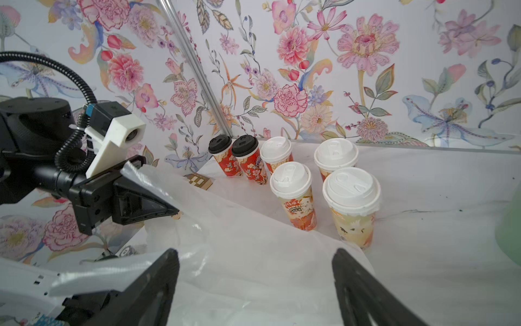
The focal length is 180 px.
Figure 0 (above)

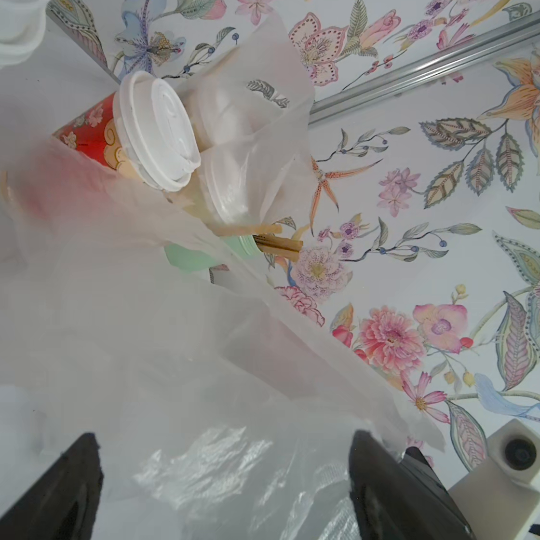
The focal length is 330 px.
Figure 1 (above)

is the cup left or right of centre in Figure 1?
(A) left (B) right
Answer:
(A)
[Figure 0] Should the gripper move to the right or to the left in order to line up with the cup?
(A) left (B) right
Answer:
(B)
